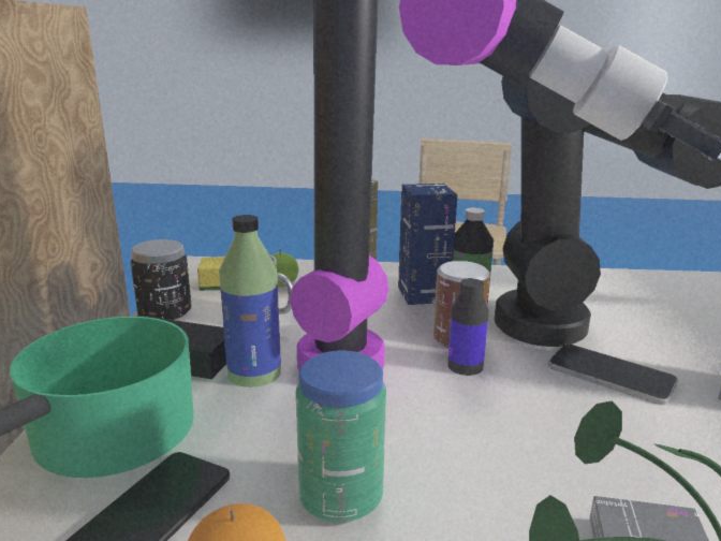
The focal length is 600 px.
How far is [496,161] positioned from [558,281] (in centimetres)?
201.0

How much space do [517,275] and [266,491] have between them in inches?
18.70

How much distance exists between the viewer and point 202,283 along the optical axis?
1.031 metres

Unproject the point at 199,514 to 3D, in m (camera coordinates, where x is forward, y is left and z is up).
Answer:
(0.558, 0.148, -0.224)

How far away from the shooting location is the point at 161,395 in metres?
0.614

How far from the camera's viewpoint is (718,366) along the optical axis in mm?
807

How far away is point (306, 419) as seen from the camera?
51.5 centimetres

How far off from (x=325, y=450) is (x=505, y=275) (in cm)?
68.9

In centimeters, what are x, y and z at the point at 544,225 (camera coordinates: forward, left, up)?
(82.2, -25.6, 6.2)

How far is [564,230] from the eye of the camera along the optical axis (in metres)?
0.820

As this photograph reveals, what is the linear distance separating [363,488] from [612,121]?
382 mm

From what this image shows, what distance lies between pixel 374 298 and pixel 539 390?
238 mm

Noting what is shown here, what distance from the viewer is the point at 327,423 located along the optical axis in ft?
1.651

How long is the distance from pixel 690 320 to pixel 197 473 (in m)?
0.780

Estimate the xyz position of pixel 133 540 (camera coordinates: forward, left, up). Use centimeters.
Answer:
(52.0, 19.2, -22.9)

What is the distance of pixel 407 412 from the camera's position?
70.6 cm

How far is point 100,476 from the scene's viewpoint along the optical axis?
606mm

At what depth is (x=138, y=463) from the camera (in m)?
0.618
